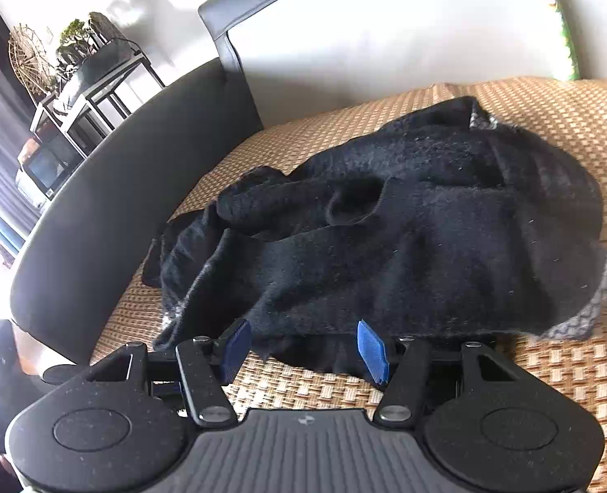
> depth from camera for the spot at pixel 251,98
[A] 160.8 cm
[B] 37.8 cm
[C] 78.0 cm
C
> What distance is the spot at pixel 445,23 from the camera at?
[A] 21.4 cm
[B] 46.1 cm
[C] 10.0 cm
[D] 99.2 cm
B
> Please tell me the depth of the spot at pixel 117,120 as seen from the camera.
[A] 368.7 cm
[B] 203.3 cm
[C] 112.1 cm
C
